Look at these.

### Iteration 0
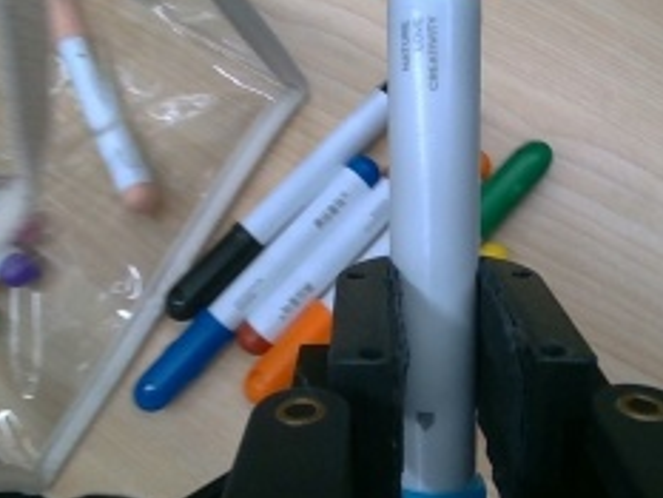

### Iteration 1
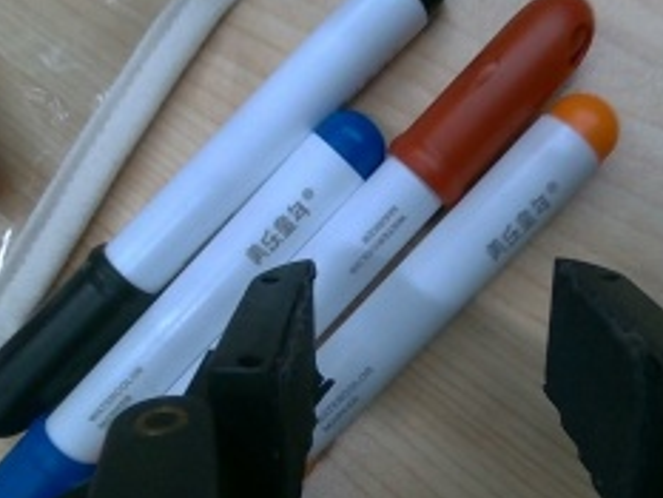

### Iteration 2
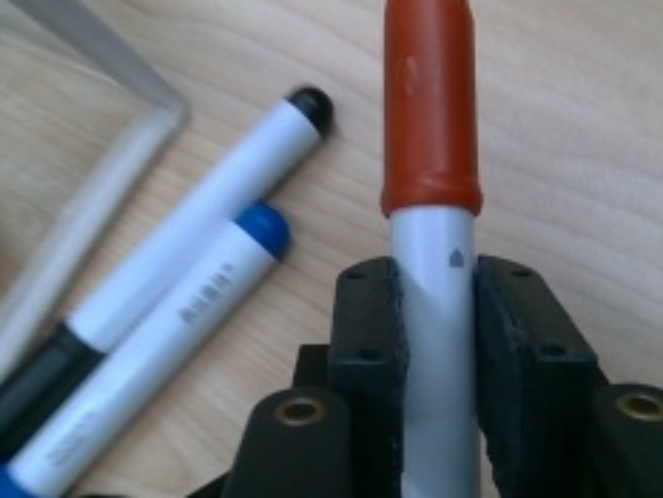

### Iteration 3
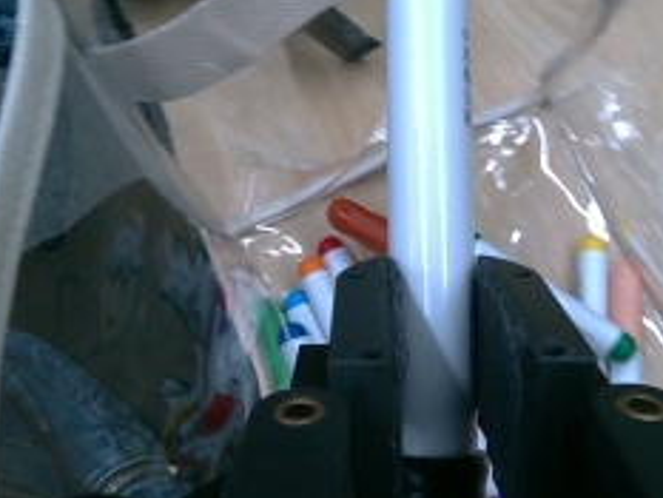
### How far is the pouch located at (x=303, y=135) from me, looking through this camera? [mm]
356 mm.

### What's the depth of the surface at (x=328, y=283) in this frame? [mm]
Depth: 311 mm.

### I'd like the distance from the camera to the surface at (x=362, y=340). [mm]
Estimated at 82 mm.

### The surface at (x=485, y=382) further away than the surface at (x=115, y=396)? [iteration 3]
Nope.

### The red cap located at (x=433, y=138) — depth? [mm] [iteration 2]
It's about 98 mm away.

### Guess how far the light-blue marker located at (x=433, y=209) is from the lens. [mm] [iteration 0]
About 102 mm from the camera.

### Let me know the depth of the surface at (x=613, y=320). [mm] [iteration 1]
I'd say 75 mm.

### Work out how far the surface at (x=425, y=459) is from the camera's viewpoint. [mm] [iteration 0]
About 104 mm.

